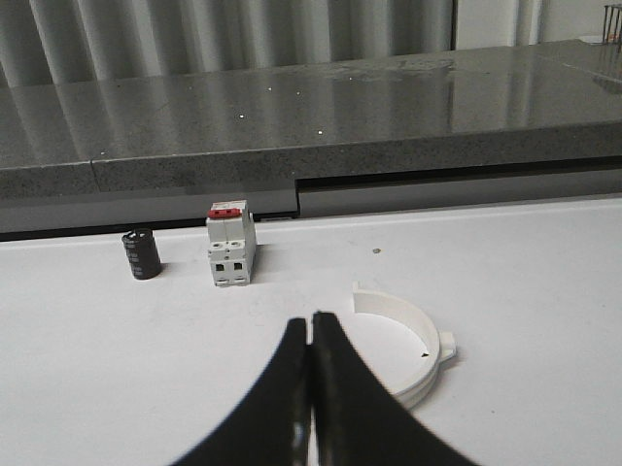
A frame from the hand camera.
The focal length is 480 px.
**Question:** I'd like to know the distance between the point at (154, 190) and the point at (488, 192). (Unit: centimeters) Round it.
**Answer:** 40 centimeters

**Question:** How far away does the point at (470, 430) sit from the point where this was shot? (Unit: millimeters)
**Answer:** 305 millimeters

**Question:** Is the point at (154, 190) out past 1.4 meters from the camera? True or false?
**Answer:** False

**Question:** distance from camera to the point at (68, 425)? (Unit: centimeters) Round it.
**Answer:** 34 centimeters

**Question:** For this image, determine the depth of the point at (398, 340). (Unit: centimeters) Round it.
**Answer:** 39 centimeters

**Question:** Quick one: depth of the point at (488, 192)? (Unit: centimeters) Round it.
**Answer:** 58 centimeters

